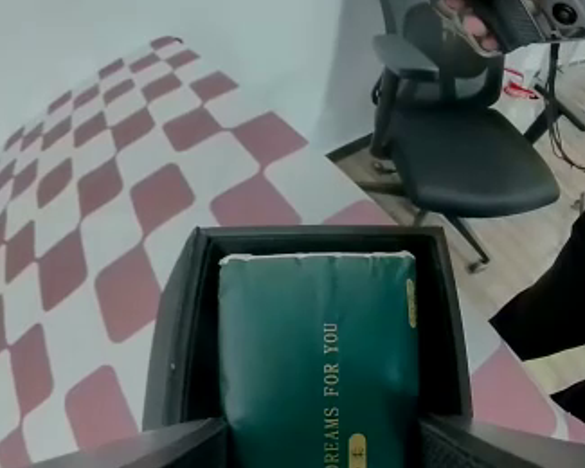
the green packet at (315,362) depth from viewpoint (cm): 7.4
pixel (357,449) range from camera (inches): 2.5
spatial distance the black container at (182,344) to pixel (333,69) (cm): 110.8
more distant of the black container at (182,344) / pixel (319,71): pixel (319,71)
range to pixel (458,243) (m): 0.999
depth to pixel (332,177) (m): 0.272
